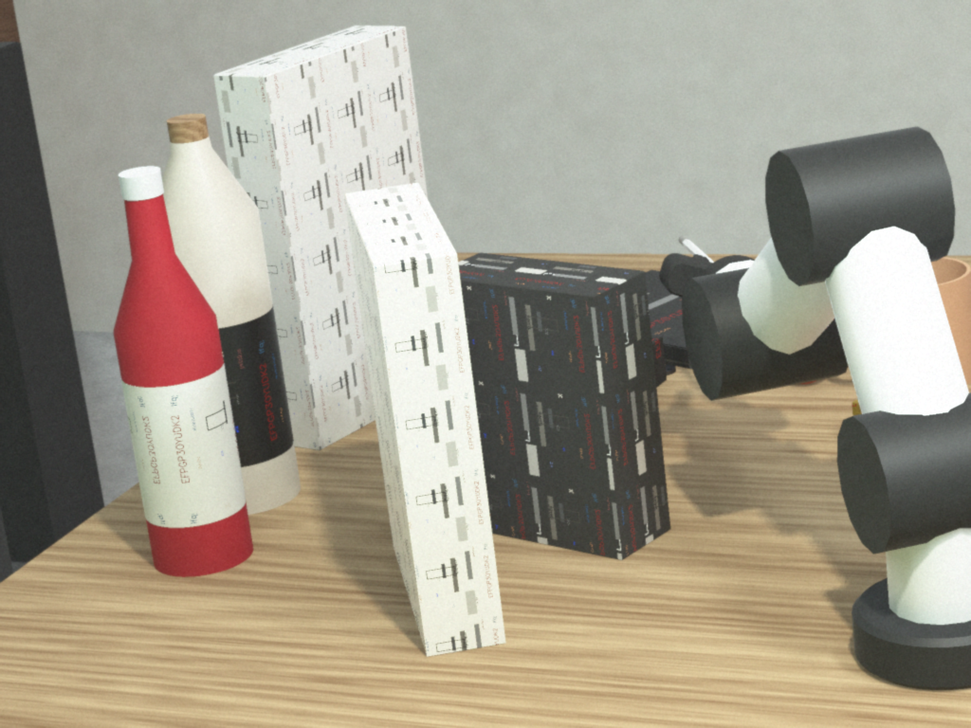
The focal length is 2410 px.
Under 7ft from the camera, the bottle @ (176, 399)? Write 1 for yes and 0 for no.
1
Checking: how far is the box @ (298, 183) from my camera right now?
Approx. 6.4ft
From where this photo was taken, how far away is the spot at pixel (500, 27)?
Approx. 15.2ft
Is distance camera to the spot at pixel (172, 508) smaller than 10ft? Write 1 for yes and 0 for no.
1
Seen from the camera, which is farther off, the spot at pixel (105, 354) or the spot at pixel (106, 488)?
The spot at pixel (105, 354)
Which of the two, the spot at pixel (432, 630) or the spot at pixel (338, 303), is further from the camera?
The spot at pixel (338, 303)
What's the camera depth reading for the spot at pixel (51, 651)?
Approx. 5.5ft
What's the length of the vector from the spot at pixel (172, 508) to the spot at pixel (500, 27)?
Approx. 9.7ft
